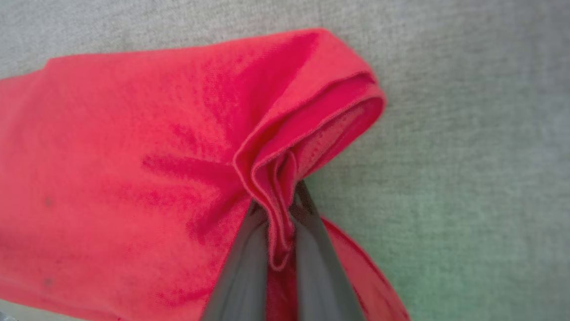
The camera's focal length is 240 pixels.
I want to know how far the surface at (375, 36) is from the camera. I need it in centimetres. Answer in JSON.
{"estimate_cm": 7.7}
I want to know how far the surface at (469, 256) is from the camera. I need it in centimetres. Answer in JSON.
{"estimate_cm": 8.1}
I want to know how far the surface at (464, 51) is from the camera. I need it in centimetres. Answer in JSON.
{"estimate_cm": 7.2}
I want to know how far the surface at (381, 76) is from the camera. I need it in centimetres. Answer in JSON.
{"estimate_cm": 7.8}
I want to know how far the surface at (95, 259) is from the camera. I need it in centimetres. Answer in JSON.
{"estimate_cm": 12.6}
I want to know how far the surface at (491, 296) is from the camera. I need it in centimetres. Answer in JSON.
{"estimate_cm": 8.2}
